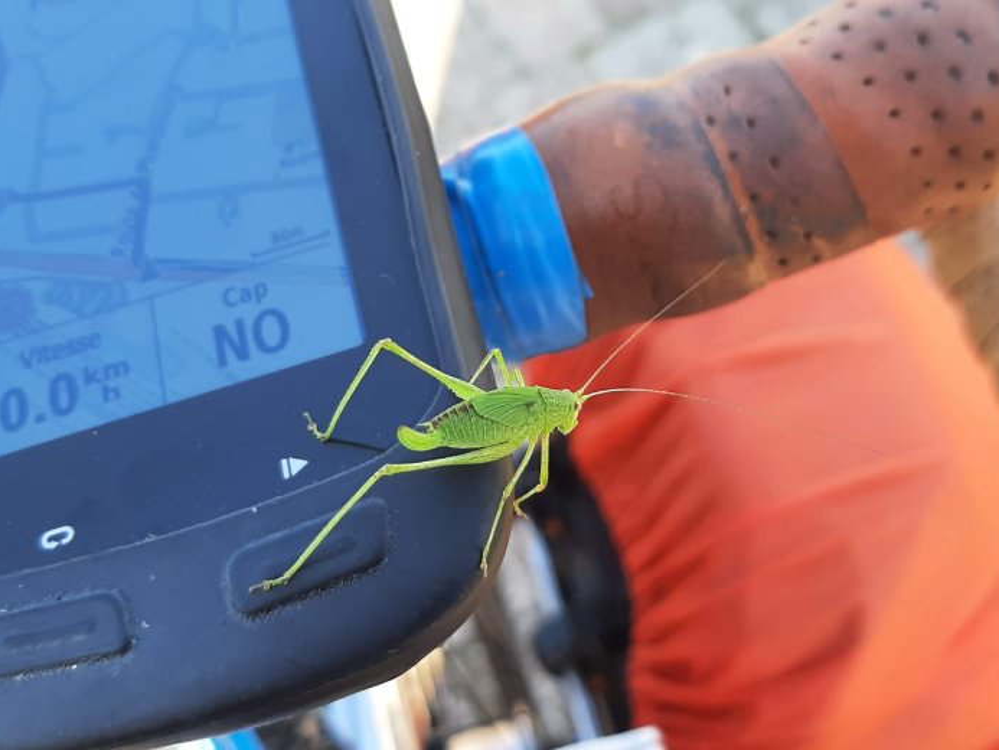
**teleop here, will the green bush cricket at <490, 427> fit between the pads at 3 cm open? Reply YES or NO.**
YES.

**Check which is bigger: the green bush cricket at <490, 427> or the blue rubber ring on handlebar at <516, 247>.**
I'd go with the green bush cricket.

